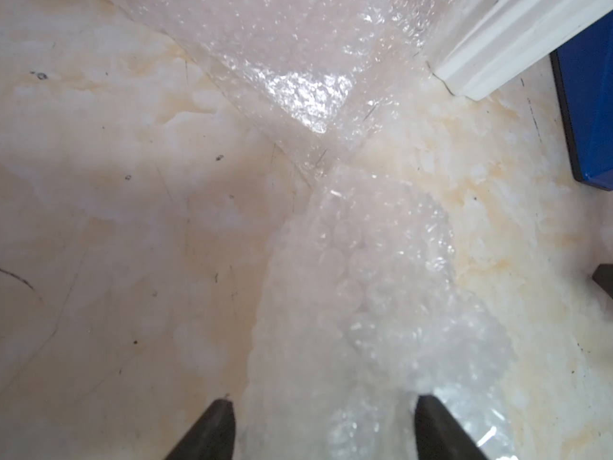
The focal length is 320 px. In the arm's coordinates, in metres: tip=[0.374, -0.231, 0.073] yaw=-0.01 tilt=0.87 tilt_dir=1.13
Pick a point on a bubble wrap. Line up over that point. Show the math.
Bubble wrap: pixel (303, 28)
Going straight down, the gripper lands at: (264, 388)
Error right in the image ≈ 0.003 m
Error up in the image ≈ 0.163 m
Image right, in the arm's axes = (cos(yaw), sin(yaw)) = (cos(-0.01), sin(-0.01)) = (1.000, -0.010)
Image up, in the arm's axes = (-sin(yaw), cos(yaw)) = (0.010, 1.000)
Move = error right × image right + error up × image up = 0.003 × (1.000, -0.010) + 0.163 × (0.010, 1.000) = (0.005, 0.163) m
Target = tip + move = (0.374, -0.231) + (0.005, 0.163) = (0.379, -0.068) m
Length of the move = √(0.005² + 0.163²) = 0.163 m
Lined up before the move (within 0.02 m)? 0.163 ≥ 0.02, so no
